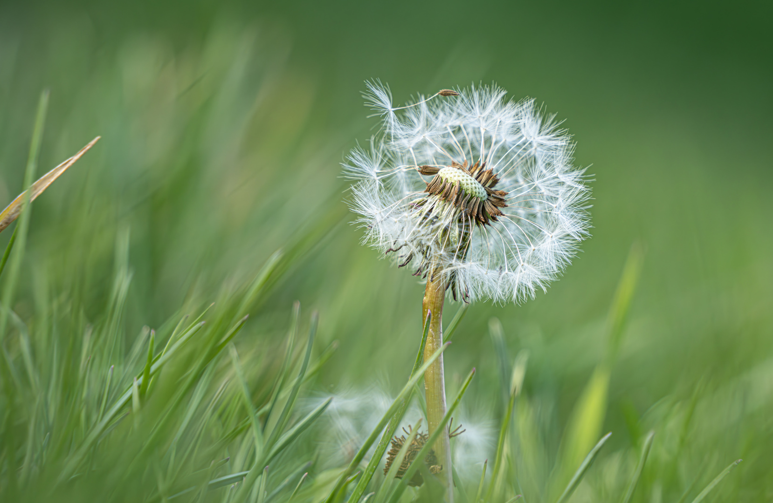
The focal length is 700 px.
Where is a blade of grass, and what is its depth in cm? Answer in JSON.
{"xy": [599, 377], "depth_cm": 13.5}
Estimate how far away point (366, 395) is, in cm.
15.7
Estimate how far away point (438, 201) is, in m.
0.120
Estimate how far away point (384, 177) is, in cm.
14.6
